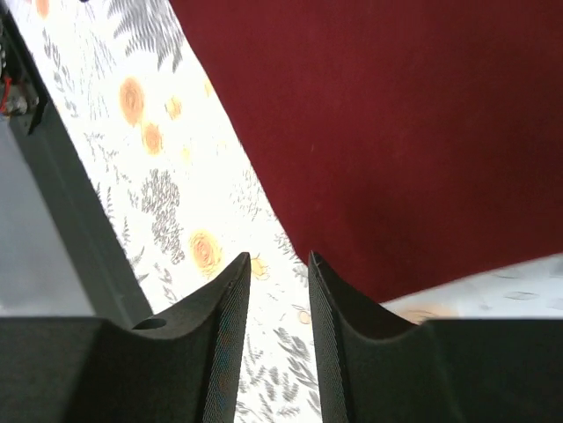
Comparing how far the point at (342, 115) and the point at (166, 52) are from the camera, the nearer is the point at (342, 115).
Between the point at (180, 119) and the point at (255, 58), the lens is nearest to the point at (255, 58).
Comparing the point at (271, 400) and the point at (215, 46), the more distant object is the point at (271, 400).
The estimated distance from the point at (342, 115) to the point at (215, 46) is 106 millimetres.
The camera sees the point at (332, 48) at a depth of 180 millimetres.
Measured point to point, the point at (180, 119) and the point at (271, 400) are 228 millimetres apart.
In the real scene, the point at (166, 52) and the point at (255, 58) are separated by 92 millimetres, point to point.
